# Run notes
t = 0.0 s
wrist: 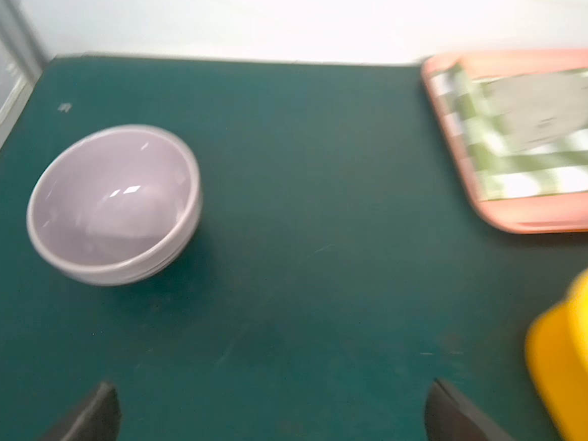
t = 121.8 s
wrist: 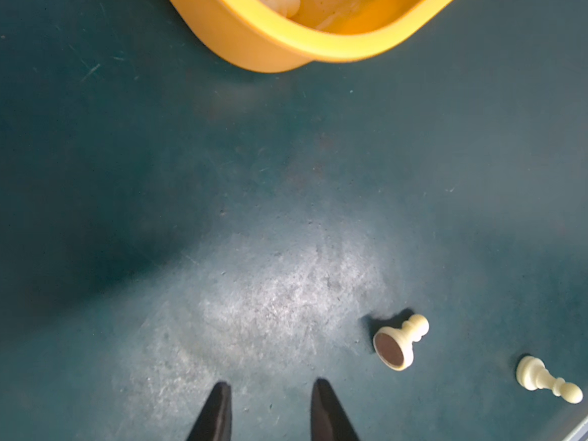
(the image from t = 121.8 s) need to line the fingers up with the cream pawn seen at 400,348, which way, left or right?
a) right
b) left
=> a) right
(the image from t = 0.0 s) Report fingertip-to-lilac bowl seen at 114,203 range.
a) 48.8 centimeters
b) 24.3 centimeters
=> b) 24.3 centimeters
